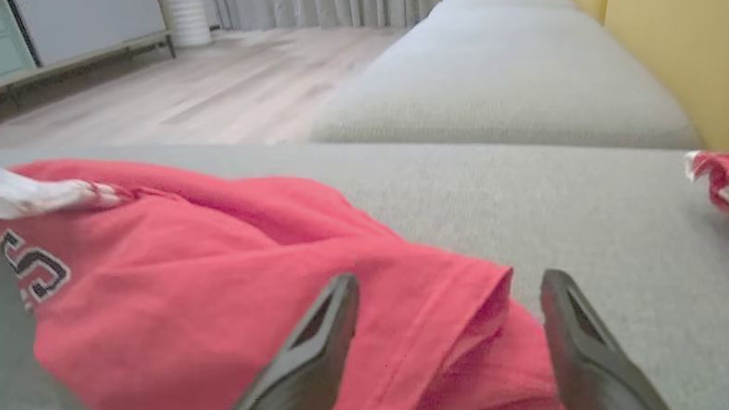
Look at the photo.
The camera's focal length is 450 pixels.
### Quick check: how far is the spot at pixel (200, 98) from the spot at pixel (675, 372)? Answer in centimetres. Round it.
Approximately 219 centimetres.

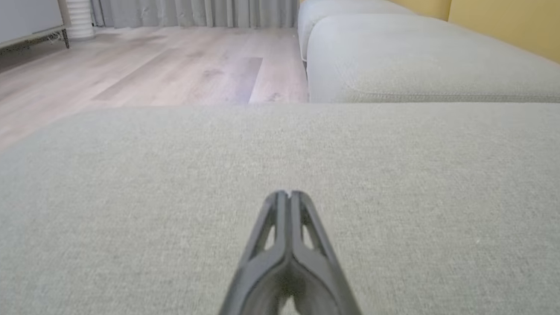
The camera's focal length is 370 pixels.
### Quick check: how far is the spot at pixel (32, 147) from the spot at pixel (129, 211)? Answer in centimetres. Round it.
Approximately 20 centimetres.

